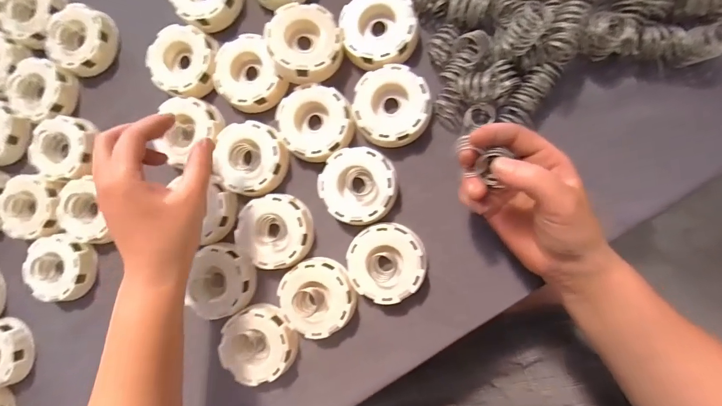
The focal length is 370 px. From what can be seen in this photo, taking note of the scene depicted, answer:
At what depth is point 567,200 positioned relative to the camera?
22.3 centimetres

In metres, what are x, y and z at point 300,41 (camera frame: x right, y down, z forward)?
(-0.054, -0.144, 0.331)

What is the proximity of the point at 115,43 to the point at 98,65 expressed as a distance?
0.030m

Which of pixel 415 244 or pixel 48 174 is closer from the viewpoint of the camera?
pixel 415 244

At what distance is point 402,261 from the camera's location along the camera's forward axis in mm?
307

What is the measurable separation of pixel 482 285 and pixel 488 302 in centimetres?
1.5

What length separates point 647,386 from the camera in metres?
0.245

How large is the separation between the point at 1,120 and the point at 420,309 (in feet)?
1.527

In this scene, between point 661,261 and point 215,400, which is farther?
point 661,261

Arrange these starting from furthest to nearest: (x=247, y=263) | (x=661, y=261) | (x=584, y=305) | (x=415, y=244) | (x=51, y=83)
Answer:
(x=661, y=261), (x=51, y=83), (x=247, y=263), (x=415, y=244), (x=584, y=305)

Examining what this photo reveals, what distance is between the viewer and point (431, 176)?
0.328 metres

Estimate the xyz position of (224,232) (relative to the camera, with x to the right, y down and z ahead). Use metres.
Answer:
(-0.128, 0.028, 0.348)

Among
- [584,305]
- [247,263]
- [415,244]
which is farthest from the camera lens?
[247,263]

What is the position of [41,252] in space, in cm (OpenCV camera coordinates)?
(-31.8, 4.9, 36.8)

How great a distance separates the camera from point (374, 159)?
313 millimetres

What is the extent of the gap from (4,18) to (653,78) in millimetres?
614

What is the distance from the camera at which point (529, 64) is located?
0.291m

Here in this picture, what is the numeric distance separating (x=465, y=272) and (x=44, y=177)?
1.375 ft

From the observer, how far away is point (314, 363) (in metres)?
0.338

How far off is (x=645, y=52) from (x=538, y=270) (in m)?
0.184

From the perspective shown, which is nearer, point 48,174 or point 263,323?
point 263,323

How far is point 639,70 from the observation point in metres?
0.294

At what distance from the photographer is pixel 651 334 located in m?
0.231
